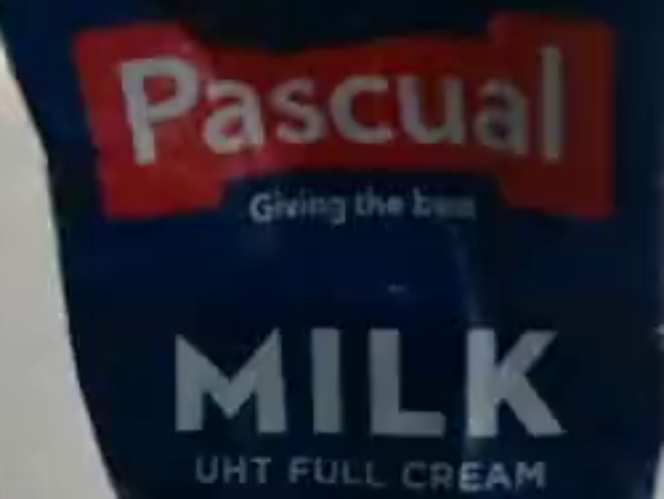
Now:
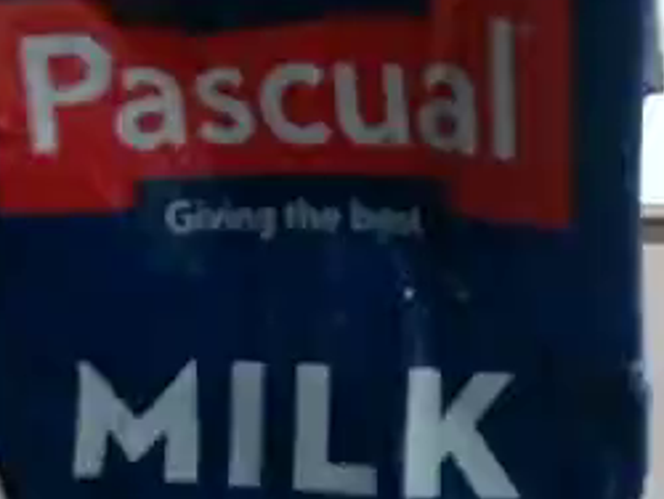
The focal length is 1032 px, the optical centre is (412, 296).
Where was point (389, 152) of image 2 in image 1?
moved
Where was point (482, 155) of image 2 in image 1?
moved
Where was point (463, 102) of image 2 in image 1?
moved
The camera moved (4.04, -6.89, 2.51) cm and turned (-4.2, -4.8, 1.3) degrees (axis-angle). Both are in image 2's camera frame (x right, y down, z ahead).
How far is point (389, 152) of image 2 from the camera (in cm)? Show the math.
In image 1: it moved, so can't triangulate
Depth ~ 7.9 cm
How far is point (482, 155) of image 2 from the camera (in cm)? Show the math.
In image 1: it moved, so can't triangulate
Depth ~ 7.7 cm
